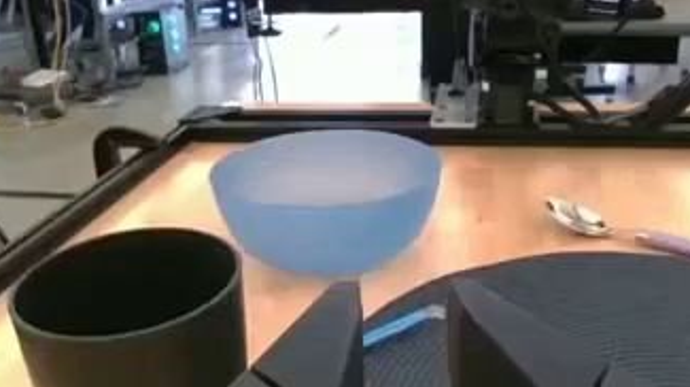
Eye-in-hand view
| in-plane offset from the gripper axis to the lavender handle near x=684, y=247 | right by 24 centimeters, down by 15 centimeters |
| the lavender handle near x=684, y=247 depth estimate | 49 centimeters |
